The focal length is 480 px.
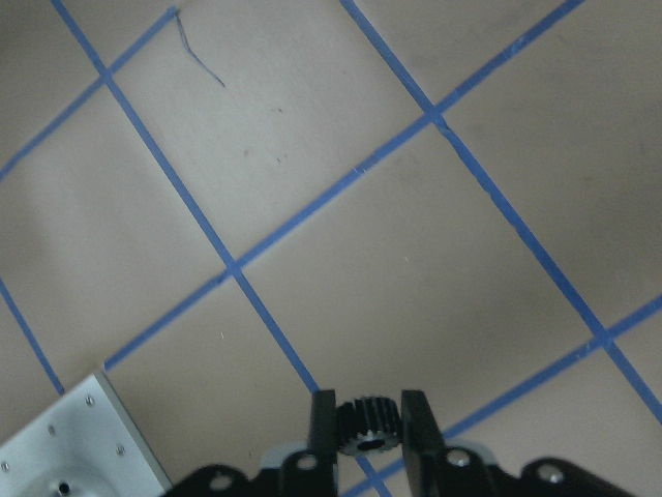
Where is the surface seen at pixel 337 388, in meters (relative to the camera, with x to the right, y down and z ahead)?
(0.004, 0.134, 0.459)

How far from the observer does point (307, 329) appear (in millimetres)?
465

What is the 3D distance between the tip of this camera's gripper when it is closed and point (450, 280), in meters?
0.29

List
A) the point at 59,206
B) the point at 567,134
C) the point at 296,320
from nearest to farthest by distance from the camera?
the point at 567,134 < the point at 296,320 < the point at 59,206

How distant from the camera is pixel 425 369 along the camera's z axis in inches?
17.30

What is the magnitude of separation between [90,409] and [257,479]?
1.560 ft

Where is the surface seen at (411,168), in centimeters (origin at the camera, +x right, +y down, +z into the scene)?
(7.1, -7.3, 43.9)

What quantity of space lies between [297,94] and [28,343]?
0.41 metres

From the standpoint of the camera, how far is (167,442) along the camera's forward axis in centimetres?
50.2

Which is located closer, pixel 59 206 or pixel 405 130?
pixel 405 130

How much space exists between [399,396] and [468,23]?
1.118 ft

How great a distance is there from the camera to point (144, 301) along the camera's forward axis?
1.658 feet

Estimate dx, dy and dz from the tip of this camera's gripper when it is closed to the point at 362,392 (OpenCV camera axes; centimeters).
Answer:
(1.6, 7.8, 29.3)

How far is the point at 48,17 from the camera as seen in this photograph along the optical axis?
0.53 m

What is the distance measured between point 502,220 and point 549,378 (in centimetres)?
14.3

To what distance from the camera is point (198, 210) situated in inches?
19.26

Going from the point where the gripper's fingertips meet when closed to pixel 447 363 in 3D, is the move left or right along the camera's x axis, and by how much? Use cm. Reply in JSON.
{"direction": "right", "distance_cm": 9.1}

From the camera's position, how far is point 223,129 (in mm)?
481

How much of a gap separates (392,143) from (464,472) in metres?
0.37

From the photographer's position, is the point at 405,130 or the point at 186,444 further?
the point at 186,444

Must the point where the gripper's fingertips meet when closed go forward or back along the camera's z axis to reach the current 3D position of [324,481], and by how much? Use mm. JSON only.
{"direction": "back", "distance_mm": 54}

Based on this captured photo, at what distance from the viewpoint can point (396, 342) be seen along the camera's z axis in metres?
0.45

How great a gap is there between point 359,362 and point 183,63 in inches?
13.63

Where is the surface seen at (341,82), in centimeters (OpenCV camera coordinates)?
(0.8, -15.6, 45.2)

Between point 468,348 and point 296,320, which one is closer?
point 468,348

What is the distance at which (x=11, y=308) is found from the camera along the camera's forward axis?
545 mm

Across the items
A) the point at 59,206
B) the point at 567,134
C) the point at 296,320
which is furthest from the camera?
the point at 59,206
